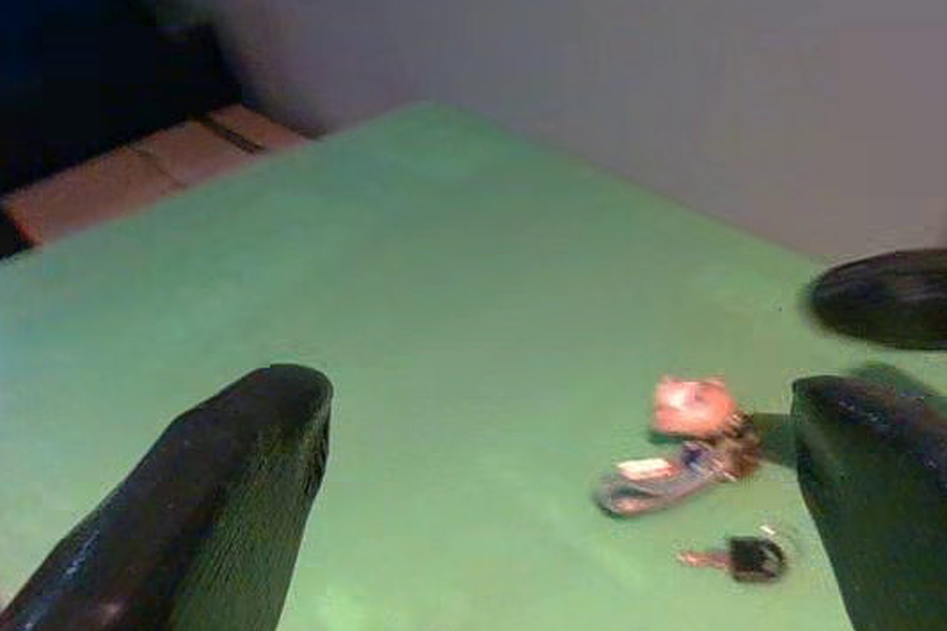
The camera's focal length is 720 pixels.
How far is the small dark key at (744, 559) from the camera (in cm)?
29.6
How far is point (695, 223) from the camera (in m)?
0.494
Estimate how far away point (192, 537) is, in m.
0.063
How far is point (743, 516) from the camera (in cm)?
32.0
